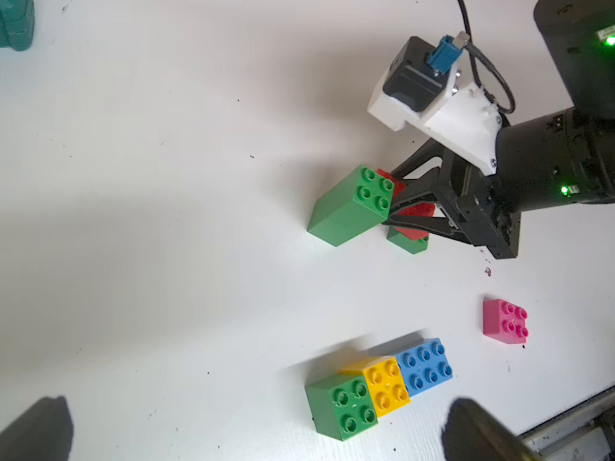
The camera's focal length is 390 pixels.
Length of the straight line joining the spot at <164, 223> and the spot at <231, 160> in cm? 8.1
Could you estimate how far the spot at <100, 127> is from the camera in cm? 29.0
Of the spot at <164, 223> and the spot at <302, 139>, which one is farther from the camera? spot at <302, 139>
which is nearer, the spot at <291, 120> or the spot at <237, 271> spot at <237, 271>
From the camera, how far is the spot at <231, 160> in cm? 33.3
